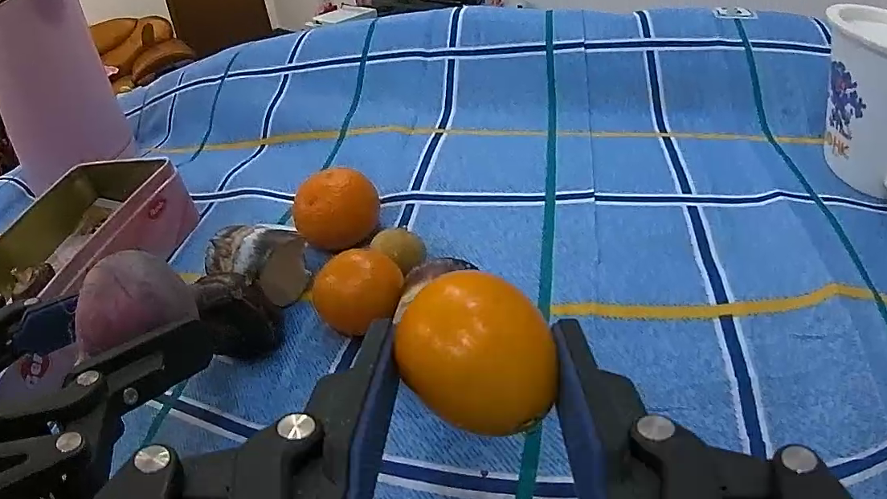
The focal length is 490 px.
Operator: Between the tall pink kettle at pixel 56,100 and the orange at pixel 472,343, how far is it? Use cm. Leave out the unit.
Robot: 48.2
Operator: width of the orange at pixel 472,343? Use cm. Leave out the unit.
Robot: 3.9
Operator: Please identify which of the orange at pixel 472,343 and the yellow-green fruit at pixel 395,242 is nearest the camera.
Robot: orange
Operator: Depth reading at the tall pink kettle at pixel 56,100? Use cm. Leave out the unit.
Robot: 34.0
